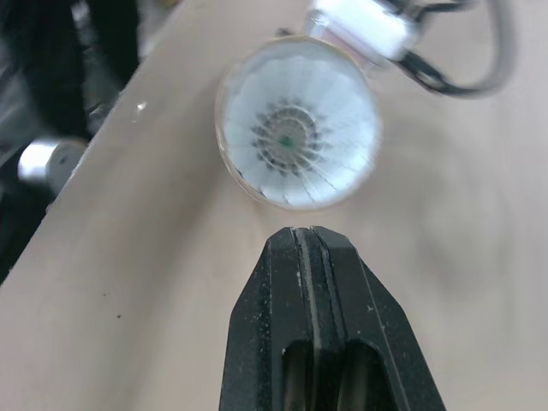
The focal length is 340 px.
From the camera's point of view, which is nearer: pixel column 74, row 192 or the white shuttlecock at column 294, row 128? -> the white shuttlecock at column 294, row 128
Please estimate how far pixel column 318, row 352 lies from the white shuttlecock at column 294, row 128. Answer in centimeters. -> 14.0 cm
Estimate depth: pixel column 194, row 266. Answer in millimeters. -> 242 mm
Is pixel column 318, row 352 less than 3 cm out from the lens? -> no
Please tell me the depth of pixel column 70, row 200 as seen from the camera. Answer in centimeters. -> 25.6 cm
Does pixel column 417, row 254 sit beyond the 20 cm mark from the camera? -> yes
